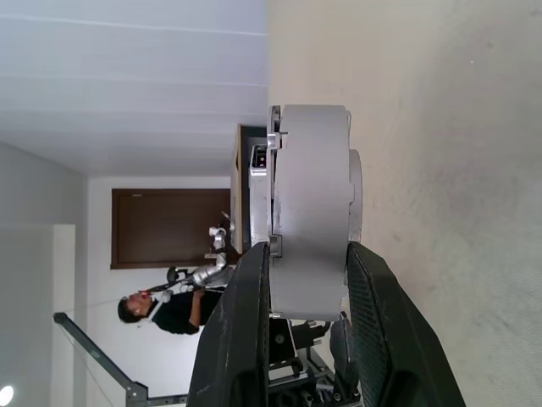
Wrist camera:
From the camera's point of view, which is nearer: the surface at [472, 87] or the surface at [517, 58]? Answer in a sentence. Answer: The nearer one is the surface at [517, 58].
The surface at [491, 280] or the surface at [306, 242], which one's closer? Answer in a sentence. Answer: The surface at [306, 242] sits closer.
Along the viewing direction, how far away is the surface at [324, 216]? Tell me briefly. Answer: Approximately 0.094 m.
Tell me the distance from the camera to the surface at [409, 186]. Answer in a sentence. Answer: It's about 0.207 m away.
